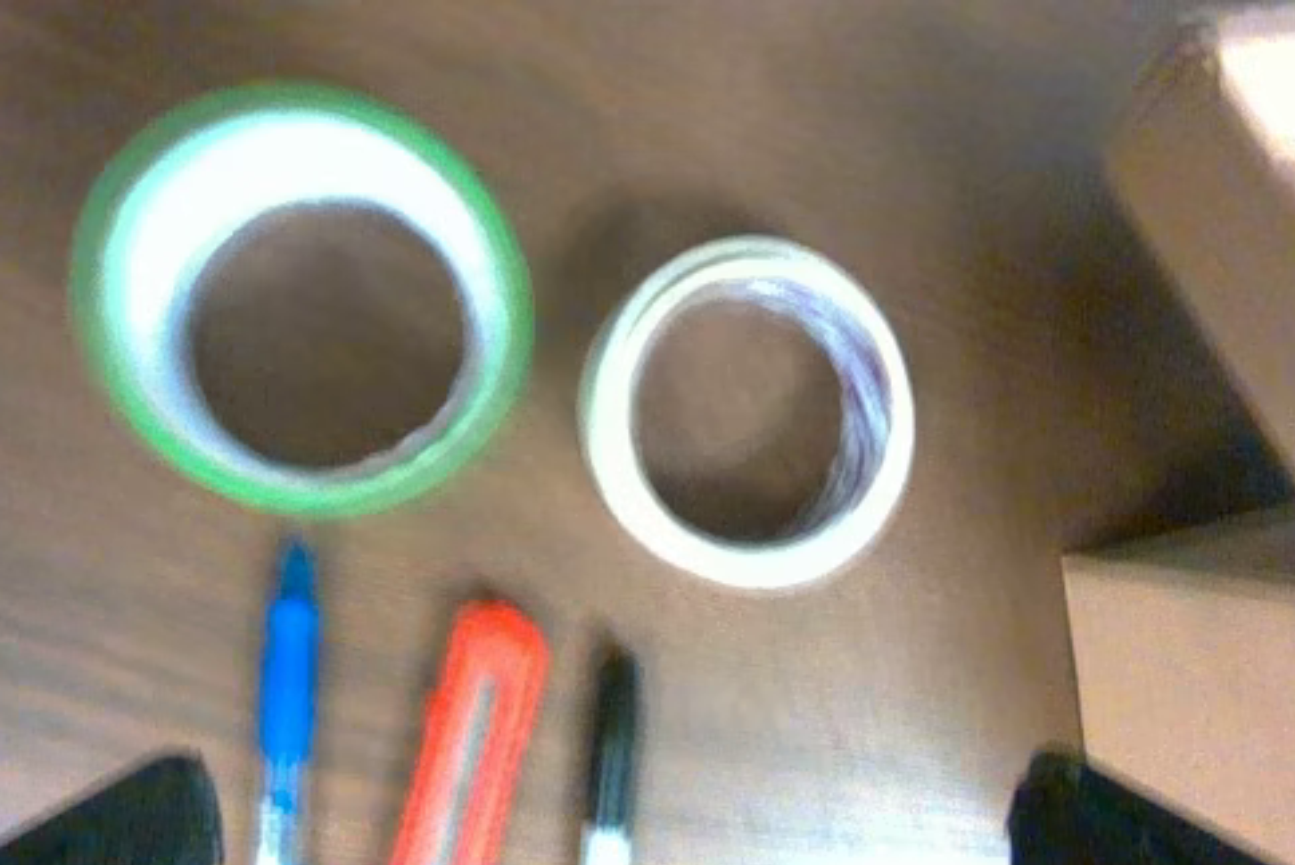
With only leftward moves allowed in the camera's view, which of the pale tape roll at (763, 271) or the green tape roll at (263, 148) should be moved to close the gap between them?
a) the pale tape roll
b) the green tape roll

a

If this shot were printed on clear film and looked at from the front, would the pale tape roll at (763, 271) appear on the left or right of the green tape roll at (263, 148)?
a) left
b) right

b

If the hand sits mid-frame, which side of it, right or left, has less room to spare because of the box at (1293, 271)?
a) right
b) left

a

